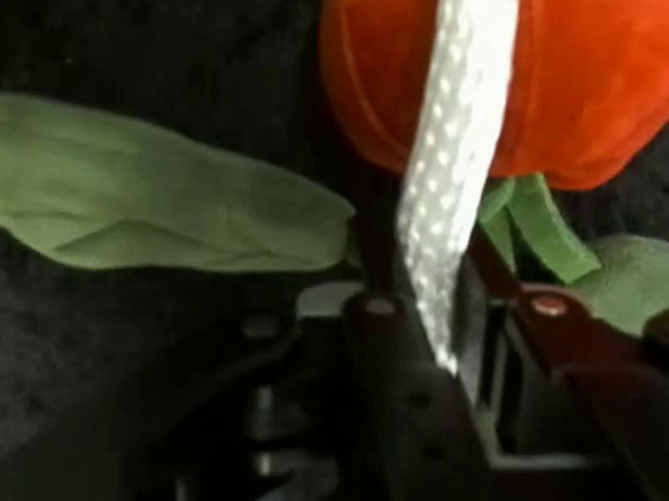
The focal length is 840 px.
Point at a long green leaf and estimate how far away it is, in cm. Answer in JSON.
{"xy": [148, 192], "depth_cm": 18.5}
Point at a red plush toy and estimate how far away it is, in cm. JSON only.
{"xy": [593, 34], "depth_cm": 17.0}
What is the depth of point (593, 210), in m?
0.241
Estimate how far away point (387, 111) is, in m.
0.181
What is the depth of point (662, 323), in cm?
12.6
